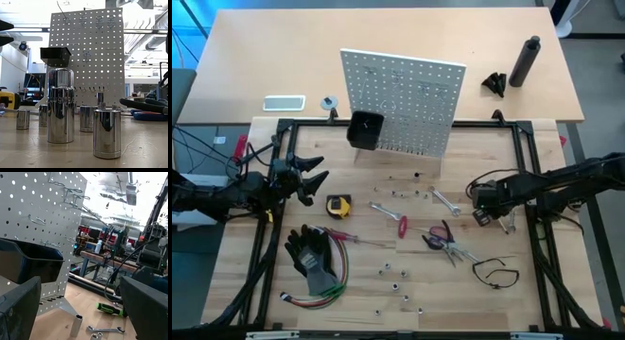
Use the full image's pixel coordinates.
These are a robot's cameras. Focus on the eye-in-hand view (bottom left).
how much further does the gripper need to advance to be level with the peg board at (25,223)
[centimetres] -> 24.2 centimetres
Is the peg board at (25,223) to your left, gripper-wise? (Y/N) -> Y
